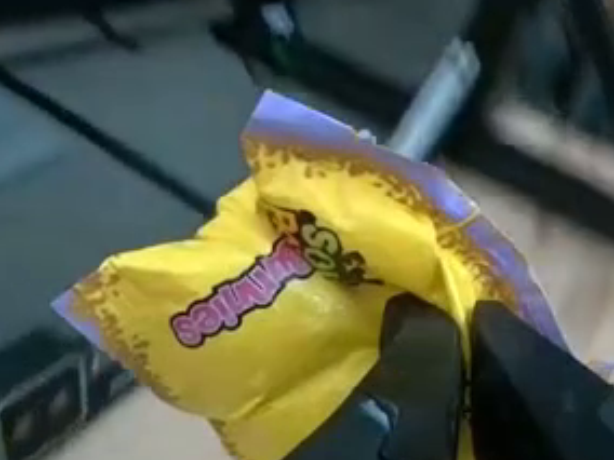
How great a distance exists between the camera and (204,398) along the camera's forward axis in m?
0.114

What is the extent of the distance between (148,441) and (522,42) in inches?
16.32

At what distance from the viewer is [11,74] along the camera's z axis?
90.46 inches

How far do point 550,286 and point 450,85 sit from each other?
0.611 ft

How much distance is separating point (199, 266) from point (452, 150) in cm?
54.0

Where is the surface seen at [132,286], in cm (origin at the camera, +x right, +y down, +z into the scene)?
(-2.6, 0.9, 11.5)

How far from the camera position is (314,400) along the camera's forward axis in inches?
4.38

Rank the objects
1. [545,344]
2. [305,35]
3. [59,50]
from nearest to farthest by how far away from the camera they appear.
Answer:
[545,344] < [305,35] < [59,50]

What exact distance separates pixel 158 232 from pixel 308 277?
171.7cm

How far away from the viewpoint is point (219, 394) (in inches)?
4.48

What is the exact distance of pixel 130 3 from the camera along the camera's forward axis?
276.3 cm

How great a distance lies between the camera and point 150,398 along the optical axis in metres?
0.371

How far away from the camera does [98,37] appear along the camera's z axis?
264.9 centimetres

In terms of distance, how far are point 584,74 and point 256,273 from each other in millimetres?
527

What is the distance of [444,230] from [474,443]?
3.3 cm

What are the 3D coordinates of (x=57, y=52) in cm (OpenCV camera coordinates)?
(-82.4, -59.6, 248.5)

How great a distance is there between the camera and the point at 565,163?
0.649 m

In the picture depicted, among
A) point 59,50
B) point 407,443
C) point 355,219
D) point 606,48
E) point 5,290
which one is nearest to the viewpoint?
point 407,443

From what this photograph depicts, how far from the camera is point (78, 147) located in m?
2.033

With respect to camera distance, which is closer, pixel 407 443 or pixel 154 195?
pixel 407 443

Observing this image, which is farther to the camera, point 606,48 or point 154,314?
point 606,48

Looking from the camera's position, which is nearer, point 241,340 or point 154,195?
point 241,340

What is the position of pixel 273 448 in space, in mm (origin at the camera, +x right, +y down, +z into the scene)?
(-5, 34, 112)
